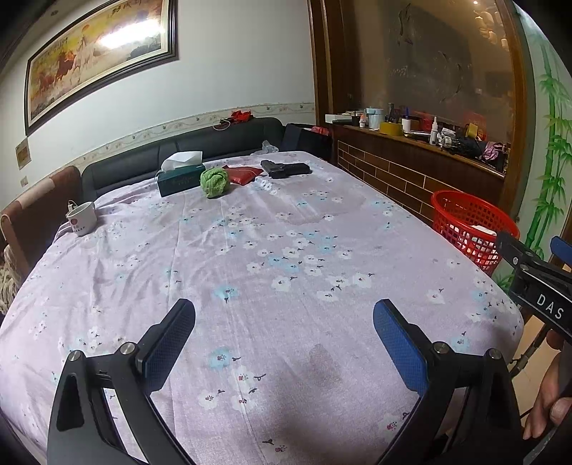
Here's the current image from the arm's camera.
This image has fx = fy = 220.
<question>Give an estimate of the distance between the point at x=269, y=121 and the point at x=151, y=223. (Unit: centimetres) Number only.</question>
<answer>146.9</answer>
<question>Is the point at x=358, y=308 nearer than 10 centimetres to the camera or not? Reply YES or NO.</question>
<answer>NO</answer>
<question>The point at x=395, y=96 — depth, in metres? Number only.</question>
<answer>0.904</answer>
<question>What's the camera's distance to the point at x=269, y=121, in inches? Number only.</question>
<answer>61.7</answer>
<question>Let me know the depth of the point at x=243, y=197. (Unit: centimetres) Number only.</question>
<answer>48.0</answer>
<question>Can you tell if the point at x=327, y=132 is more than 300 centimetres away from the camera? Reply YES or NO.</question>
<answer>NO</answer>
